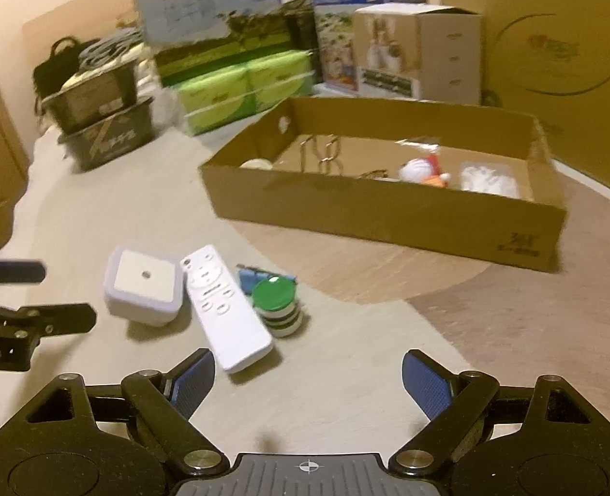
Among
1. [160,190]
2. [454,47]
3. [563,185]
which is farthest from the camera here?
[160,190]

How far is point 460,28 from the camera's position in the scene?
38.4 cm

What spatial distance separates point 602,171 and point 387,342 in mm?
379

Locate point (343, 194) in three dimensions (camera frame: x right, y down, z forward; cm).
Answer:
(3.2, -4.5, 30.1)

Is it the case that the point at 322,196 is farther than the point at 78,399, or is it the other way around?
the point at 322,196

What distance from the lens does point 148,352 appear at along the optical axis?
261 mm

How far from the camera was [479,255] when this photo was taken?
283mm

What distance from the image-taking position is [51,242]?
42.1 centimetres

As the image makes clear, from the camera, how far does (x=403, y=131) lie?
0.456 metres

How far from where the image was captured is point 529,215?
0.238m

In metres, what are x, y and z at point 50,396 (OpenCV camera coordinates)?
(-0.063, 0.035, 0.067)

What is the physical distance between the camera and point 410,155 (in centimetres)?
43.7

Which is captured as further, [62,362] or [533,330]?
[62,362]

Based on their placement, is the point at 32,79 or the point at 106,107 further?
the point at 32,79

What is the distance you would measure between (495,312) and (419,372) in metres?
0.173

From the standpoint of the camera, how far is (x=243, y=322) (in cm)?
24.7

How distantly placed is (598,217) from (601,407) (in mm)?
239

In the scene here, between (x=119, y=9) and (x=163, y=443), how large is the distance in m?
1.825

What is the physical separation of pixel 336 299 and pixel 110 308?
0.178 m

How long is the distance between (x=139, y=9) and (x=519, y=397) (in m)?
0.711

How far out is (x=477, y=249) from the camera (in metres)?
0.280

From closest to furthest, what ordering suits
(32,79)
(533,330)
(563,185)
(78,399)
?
(78,399)
(533,330)
(563,185)
(32,79)

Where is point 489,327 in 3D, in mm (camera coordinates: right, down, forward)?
(134, 57, 235)
